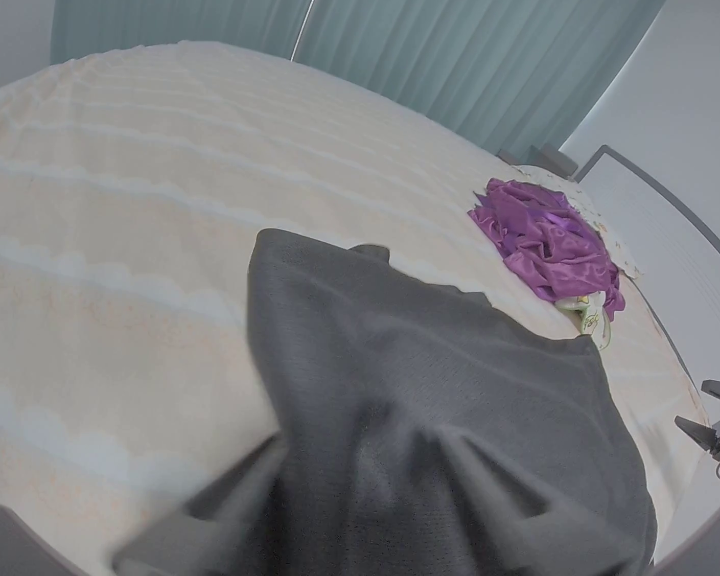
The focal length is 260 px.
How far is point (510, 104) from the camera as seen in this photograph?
4.103 feet

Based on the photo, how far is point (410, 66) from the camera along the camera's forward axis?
1.121 meters

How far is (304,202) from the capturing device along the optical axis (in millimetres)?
206

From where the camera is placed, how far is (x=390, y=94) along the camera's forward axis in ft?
4.044

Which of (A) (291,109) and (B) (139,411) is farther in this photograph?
(A) (291,109)

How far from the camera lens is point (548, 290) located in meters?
0.284

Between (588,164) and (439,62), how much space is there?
3.403ft

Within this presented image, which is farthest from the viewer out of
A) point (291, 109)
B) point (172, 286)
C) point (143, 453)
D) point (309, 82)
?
point (309, 82)

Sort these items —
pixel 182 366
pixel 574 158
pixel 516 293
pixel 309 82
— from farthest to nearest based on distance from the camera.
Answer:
pixel 574 158
pixel 309 82
pixel 516 293
pixel 182 366

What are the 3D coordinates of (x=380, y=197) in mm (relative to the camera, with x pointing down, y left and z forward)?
(-95, -21, 268)

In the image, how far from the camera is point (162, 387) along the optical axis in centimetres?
8.6

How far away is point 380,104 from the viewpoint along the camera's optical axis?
75.3cm

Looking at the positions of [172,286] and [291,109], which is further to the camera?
[291,109]

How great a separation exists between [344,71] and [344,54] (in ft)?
0.287

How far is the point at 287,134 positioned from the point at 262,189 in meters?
0.141

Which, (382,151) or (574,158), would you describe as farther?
(574,158)

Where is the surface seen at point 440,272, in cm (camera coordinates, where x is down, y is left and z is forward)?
(-1.4, -6.8, 21.9)

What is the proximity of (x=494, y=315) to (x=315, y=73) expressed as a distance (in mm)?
993

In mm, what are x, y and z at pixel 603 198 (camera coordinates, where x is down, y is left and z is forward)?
(-501, -1306, 1068)

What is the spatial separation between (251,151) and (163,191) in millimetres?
105

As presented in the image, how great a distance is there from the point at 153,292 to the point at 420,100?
160.0cm

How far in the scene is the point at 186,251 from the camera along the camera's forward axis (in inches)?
5.16

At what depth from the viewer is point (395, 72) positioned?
114.6cm
